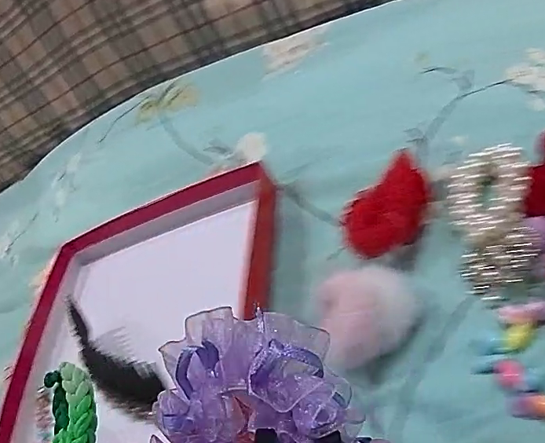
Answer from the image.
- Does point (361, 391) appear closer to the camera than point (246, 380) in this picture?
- nope
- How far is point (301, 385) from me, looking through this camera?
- 5 inches
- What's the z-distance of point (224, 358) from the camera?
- 5 inches
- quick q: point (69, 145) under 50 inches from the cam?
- yep
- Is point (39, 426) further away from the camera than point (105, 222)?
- nope
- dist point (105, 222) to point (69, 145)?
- 8 inches
